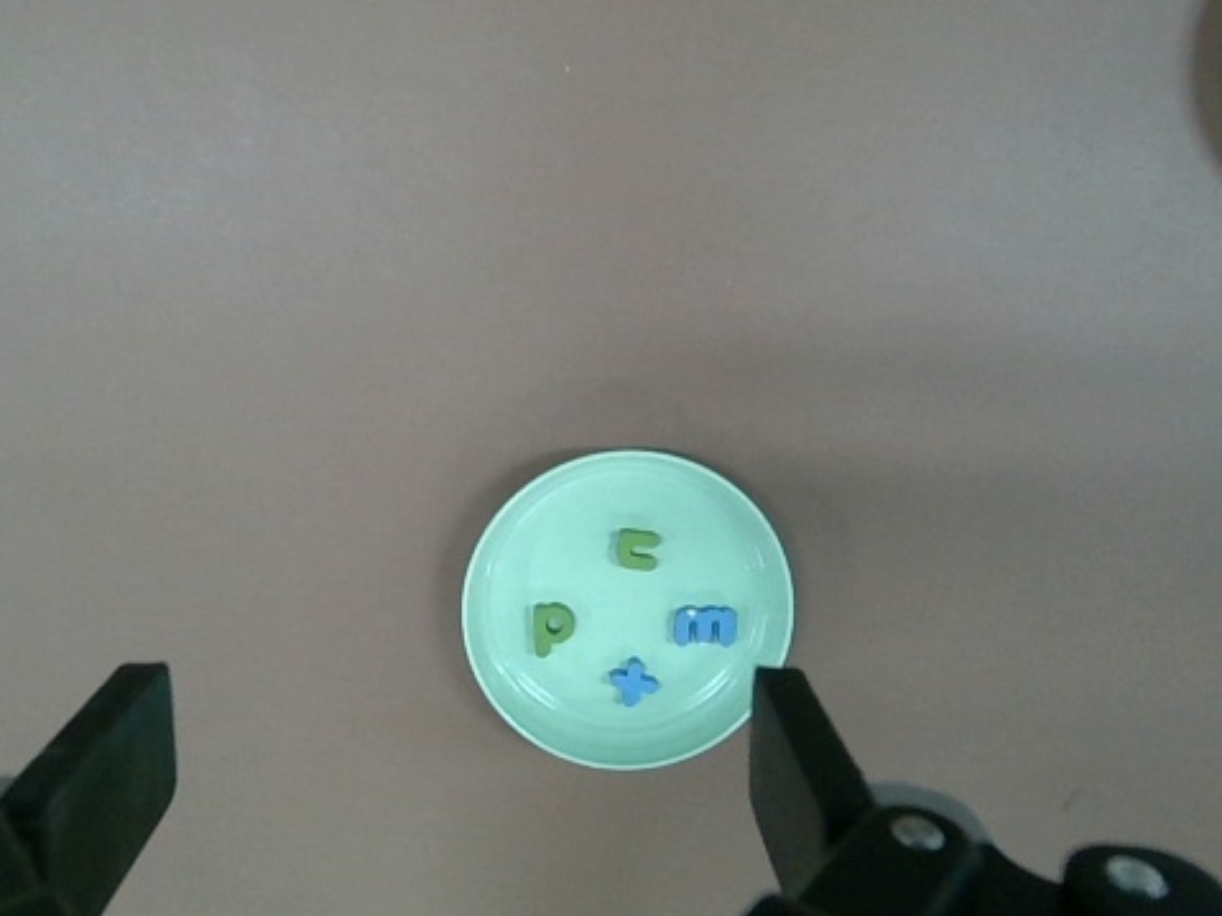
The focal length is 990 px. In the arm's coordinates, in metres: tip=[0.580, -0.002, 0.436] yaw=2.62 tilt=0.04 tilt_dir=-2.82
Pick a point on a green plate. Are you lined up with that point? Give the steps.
Green plate: at (529, 544)
Spot straight below the gripper: (490, 409)
Gap right in the picture: about 0.022 m
Gap up in the picture: about -0.083 m
Picture right, in the arm's axes = (cos(yaw), sin(yaw)) = (cos(2.62), sin(2.62)) = (-0.867, 0.498)
Picture up, in the arm's axes = (-sin(yaw), cos(yaw)) = (-0.498, -0.867)
Move = gap right * picture right + gap up * picture up = 0.022 * (-0.867, 0.498) + (-0.083) * (-0.498, -0.867) = (0.022, 0.083) m
Target = tip + move = (0.580, -0.002) + (0.022, 0.083) = (0.602, 0.081) m
Distance to move = sqrt(0.022^2 + 0.083^2) = 0.086 m
Lined up (within 0.02 m)? 0.086 >= 0.02, so no
